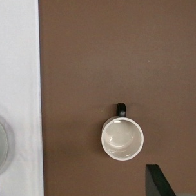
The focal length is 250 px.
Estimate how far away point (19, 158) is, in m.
0.644
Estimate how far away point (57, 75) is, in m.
0.652
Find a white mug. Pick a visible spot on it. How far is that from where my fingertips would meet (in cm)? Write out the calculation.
Where the fingertips would meet: pixel (72, 169), depth ≈ 16.4 cm
White mug: pixel (122, 137), depth ≈ 63.6 cm
Forward = object depth - fingertip depth = 63.6 - 16.4 = 47.2 cm
Right of the fingertips ≈ 9.8 cm
Down from the fingertips ≈ 9.0 cm
Straight-line distance = √(forward² + right² + down²) = √(47.2² + 9.8² + 9.0²) = 49.0 cm
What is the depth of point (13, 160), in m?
0.644
